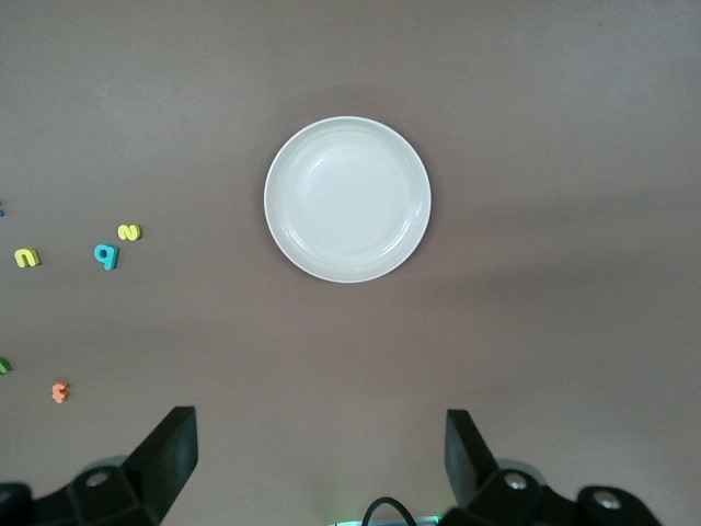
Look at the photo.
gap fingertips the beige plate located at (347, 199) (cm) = 39
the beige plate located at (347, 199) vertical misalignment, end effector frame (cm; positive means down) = -10
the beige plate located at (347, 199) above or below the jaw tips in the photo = above
